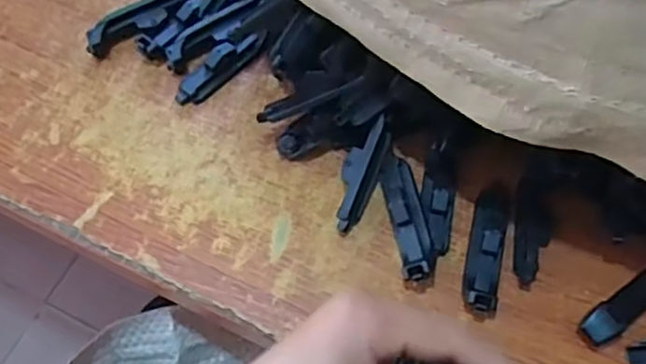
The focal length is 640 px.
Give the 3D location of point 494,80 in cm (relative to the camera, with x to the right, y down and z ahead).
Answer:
(7.2, -4.3, 26.8)

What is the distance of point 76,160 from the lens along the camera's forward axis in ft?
1.182

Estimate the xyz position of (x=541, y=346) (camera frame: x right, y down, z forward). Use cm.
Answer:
(11.1, 8.3, 32.2)

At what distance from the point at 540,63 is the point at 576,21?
0.023 meters

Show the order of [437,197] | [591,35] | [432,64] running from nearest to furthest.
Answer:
[591,35]
[432,64]
[437,197]

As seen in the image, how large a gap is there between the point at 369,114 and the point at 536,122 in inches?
3.94

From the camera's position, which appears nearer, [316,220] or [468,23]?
[468,23]

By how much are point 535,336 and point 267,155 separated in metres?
0.174

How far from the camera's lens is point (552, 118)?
0.863ft

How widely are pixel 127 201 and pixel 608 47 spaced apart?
0.250 metres

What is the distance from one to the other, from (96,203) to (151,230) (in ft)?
0.115

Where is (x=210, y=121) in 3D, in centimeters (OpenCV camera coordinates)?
(-6.6, -3.5, 37.6)

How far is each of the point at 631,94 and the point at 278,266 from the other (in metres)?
0.187

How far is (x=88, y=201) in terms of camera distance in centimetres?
34.9

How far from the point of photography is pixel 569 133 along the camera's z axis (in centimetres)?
26.5

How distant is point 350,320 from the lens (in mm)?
234

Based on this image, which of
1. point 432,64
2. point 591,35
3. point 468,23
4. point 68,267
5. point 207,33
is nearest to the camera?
point 591,35

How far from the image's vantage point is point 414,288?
1.101 feet

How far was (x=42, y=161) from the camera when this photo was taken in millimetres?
359

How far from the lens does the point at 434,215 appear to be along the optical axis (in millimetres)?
341

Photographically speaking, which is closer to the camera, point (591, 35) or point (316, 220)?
point (591, 35)

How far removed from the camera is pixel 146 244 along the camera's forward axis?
0.341 meters

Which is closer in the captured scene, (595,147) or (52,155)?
(595,147)
